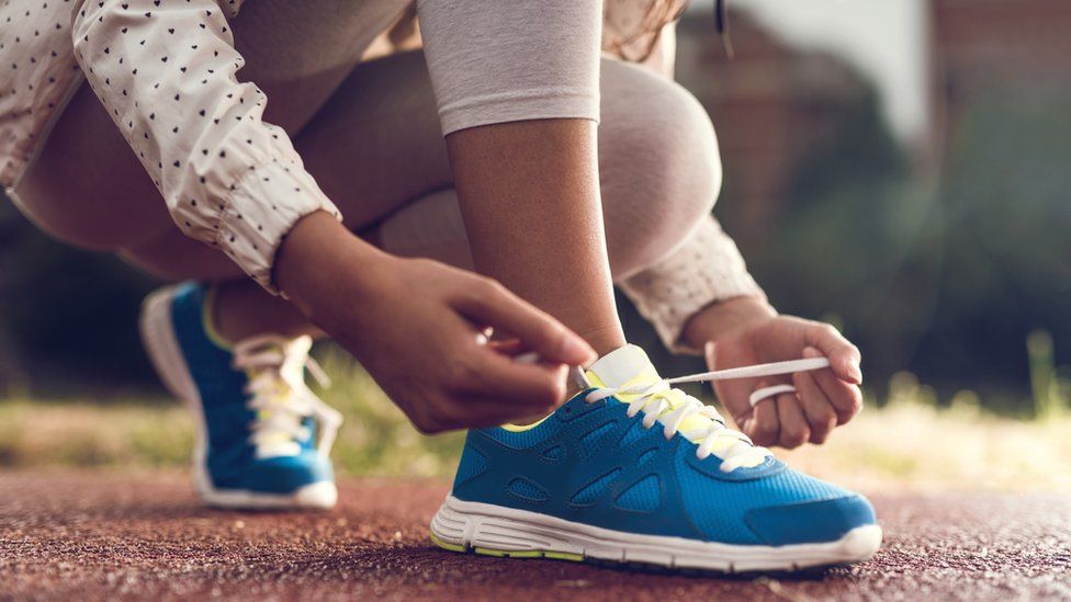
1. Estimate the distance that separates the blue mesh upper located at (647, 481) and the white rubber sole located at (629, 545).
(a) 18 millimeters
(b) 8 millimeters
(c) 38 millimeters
(c) 38 millimeters
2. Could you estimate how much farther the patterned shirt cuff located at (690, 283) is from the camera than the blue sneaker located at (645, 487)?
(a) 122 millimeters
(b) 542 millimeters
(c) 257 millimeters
(c) 257 millimeters
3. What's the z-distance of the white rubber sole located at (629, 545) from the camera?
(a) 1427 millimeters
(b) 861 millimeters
(b) 861 millimeters
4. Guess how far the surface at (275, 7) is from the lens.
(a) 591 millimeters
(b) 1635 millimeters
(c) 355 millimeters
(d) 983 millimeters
(d) 983 millimeters
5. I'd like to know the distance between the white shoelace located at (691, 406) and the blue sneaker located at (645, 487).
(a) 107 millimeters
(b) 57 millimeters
(b) 57 millimeters
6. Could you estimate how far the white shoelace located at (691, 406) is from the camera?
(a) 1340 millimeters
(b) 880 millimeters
(b) 880 millimeters
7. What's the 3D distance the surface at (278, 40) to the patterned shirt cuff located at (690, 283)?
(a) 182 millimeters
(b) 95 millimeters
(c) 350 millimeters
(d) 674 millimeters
(c) 350 millimeters
